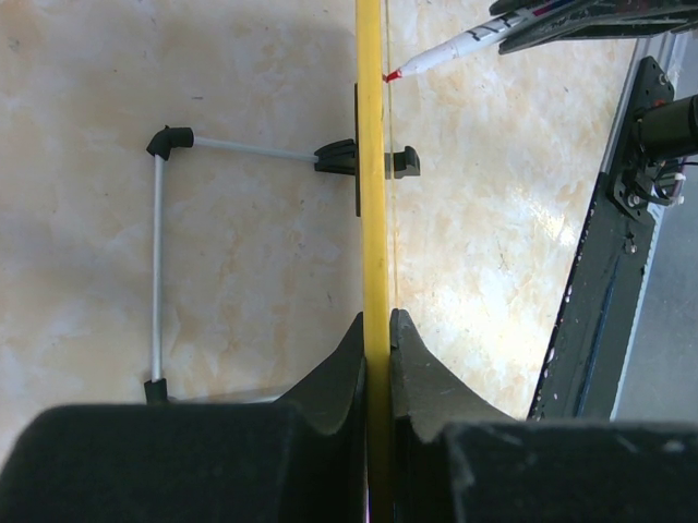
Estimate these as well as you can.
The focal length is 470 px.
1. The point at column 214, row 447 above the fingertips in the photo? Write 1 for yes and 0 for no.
0
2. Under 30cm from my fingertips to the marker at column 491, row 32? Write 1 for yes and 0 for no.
1
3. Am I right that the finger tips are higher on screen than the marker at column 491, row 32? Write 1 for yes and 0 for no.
0
